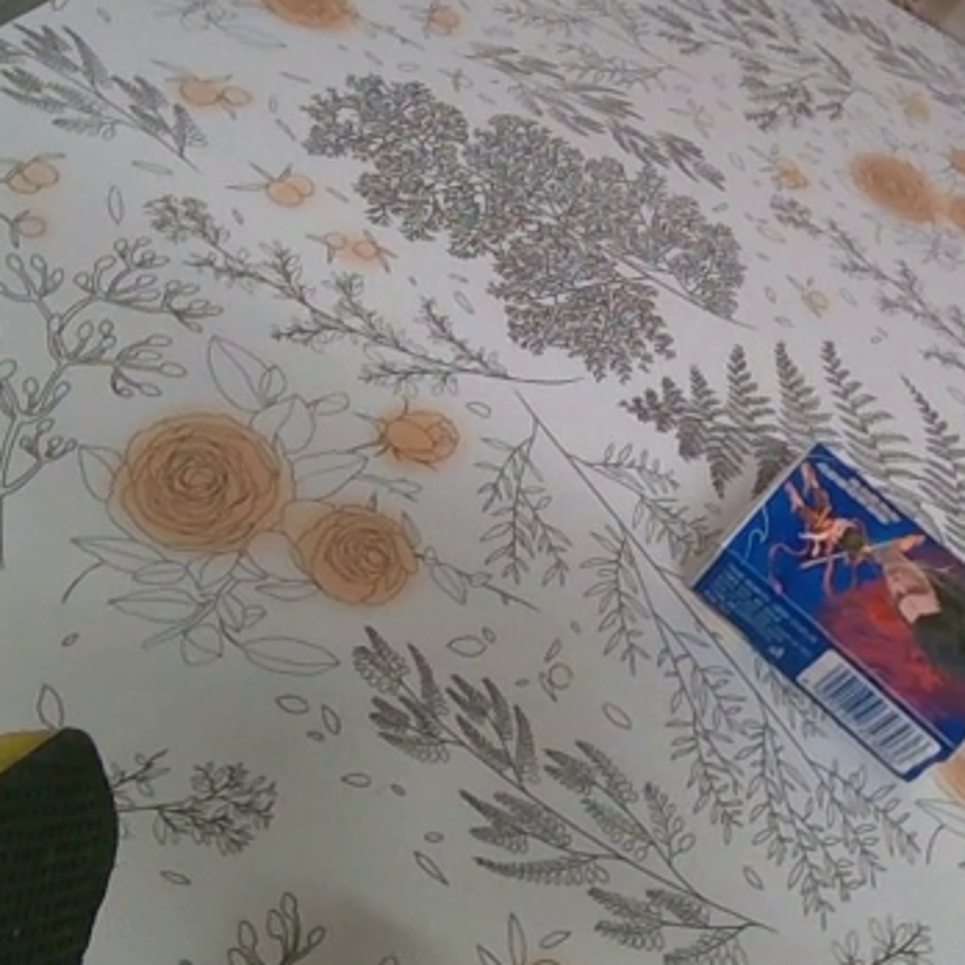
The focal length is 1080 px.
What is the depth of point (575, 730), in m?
0.253
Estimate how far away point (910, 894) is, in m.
0.258
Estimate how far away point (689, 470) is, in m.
0.315
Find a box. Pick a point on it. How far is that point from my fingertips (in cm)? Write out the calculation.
Where the fingertips would meet: pixel (632, 776), depth ≈ 9.4 cm
Box: pixel (833, 580), depth ≈ 27.2 cm
Forward = object depth − fingertip depth = 27.2 − 9.4 = 17.8 cm
Right of the fingertips ≈ 5.4 cm
Down from the fingertips ≈ 1.6 cm
Distance = √(forward² + right² + down²) = √(17.8² + 5.4² + 1.6²) = 18.7 cm
